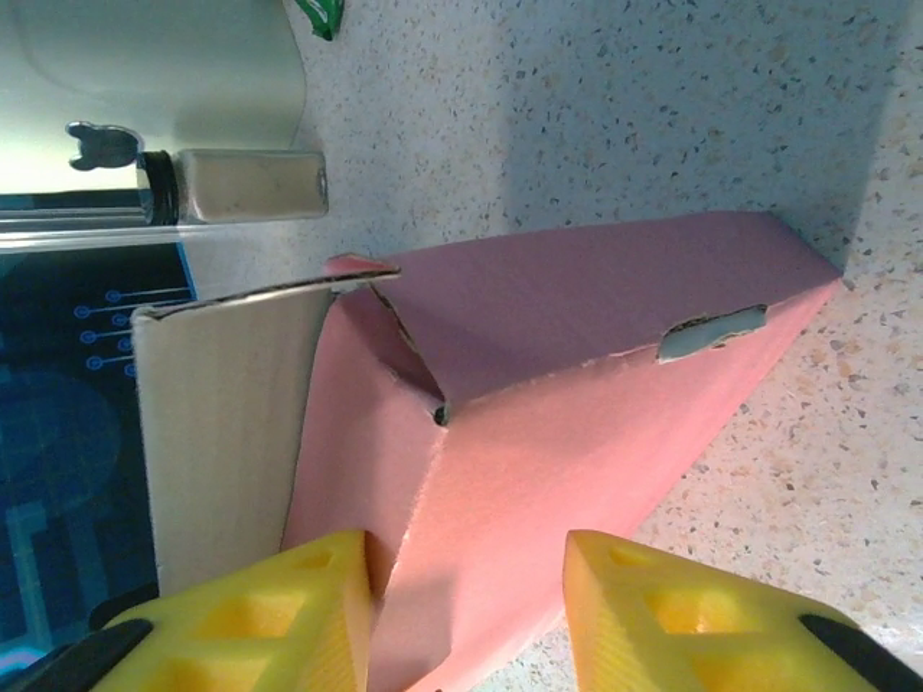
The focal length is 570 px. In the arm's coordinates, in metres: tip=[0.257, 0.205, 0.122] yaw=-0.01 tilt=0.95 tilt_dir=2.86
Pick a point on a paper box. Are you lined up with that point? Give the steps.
Paper box: pixel (517, 392)
Where the gripper would land if it went straight down: (472, 561)
Offset right in the image: about 0.013 m
Offset up in the image: about 0.032 m
Image right, in the arm's axes = (cos(yaw), sin(yaw)) = (cos(-0.01), sin(-0.01)) = (1.000, -0.010)
Image up, in the arm's axes = (-sin(yaw), cos(yaw)) = (0.010, 1.000)
Move = offset right * image right + offset up * image up = 0.013 * (1.000, -0.010) + 0.032 * (0.010, 1.000) = (0.013, 0.032) m
Goal = tip + move = (0.257, 0.205) + (0.013, 0.032) = (0.270, 0.237) m
Length of the move = sqrt(0.013^2 + 0.032^2) = 0.035 m
Lined up (within 0.02 m)? 0.035 >= 0.02, so no
